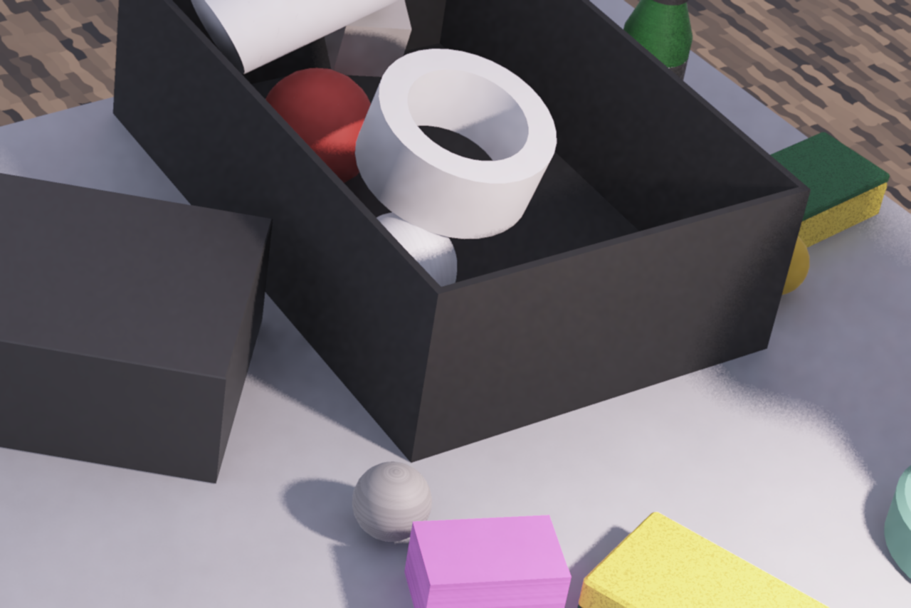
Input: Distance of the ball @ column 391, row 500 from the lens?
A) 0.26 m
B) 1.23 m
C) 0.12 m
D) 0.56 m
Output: B) 1.23 m
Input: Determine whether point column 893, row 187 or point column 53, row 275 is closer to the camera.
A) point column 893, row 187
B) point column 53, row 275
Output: B) point column 53, row 275
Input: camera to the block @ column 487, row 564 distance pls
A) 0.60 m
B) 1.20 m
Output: B) 1.20 m
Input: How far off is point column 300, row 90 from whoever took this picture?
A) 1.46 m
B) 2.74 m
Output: A) 1.46 m
